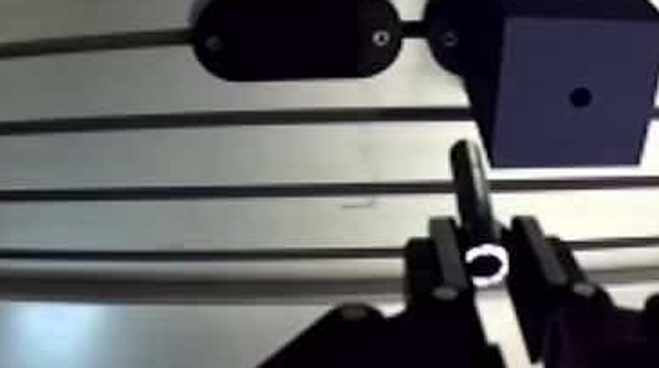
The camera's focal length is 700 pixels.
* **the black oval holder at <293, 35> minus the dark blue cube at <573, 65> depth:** 0.05 meters
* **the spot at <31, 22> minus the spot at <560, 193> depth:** -0.07 meters
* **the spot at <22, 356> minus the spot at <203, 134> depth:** 0.11 meters
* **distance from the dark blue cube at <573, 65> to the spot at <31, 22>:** 0.27 meters
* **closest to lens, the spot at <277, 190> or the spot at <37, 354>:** The spot at <277, 190>
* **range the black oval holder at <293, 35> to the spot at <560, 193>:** 0.19 meters
